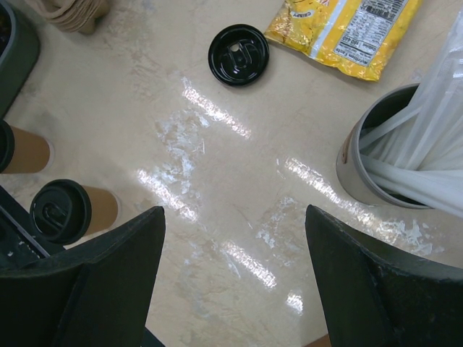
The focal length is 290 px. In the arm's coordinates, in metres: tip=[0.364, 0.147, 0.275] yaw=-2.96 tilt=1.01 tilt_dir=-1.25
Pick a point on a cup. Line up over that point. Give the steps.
Cup: pixel (69, 210)
Going straight down, the gripper lands at: (276, 212)
Error right in the picture ≈ -0.250 m
Error up in the picture ≈ 0.002 m
Picture right, in the arm's axes = (cos(yaw), sin(yaw)) = (cos(-2.96), sin(-2.96)) = (-0.984, -0.181)
Picture up, in the arm's axes = (-sin(yaw), cos(yaw)) = (0.181, -0.984)
Move = error right · picture right + error up · picture up = -0.250 · (-0.984, -0.181) + 0.002 · (0.181, -0.984) = (0.246, 0.043) m
New position = tip + move = (0.364, 0.147) + (0.246, 0.043) = (0.610, 0.190) m
Distance to move = √(0.246² + 0.043²) = 0.250 m
Already lined up (within 0.02 m)? 0.250 ≥ 0.02, so no
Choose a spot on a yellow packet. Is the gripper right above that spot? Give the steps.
Yellow packet: pixel (352, 36)
Going straight down, the gripper lands at: (276, 212)
Error right in the picture ≈ 0.106 m
Error up in the picture ≈ 0.230 m
Picture right, in the arm's axes = (cos(yaw), sin(yaw)) = (cos(-2.96), sin(-2.96)) = (-0.984, -0.181)
Picture up, in the arm's axes = (-sin(yaw), cos(yaw)) = (0.181, -0.984)
Move = error right · picture right + error up · picture up = 0.106 · (-0.984, -0.181) + 0.230 · (0.181, -0.984) = (-0.063, -0.246) m
New position = tip + move = (0.364, 0.147) + (-0.063, -0.246) = (0.301, -0.099) m
Distance to move = √((-0.063)² + (-0.246)²) = 0.254 m
Lined up (within 0.02 m)? 0.254 ≥ 0.02, so no
